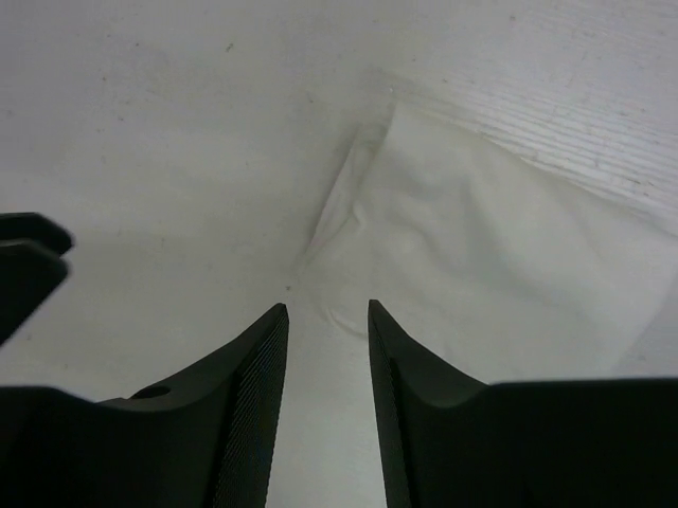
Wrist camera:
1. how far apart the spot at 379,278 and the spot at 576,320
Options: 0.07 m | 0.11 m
0.11 m
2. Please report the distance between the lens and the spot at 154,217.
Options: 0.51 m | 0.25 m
0.25 m
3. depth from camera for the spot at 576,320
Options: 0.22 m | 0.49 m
0.22 m
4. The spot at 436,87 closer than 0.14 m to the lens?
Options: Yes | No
No
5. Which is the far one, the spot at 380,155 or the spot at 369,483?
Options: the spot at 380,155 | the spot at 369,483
the spot at 369,483
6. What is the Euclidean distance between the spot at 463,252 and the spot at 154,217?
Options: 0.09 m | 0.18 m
0.18 m
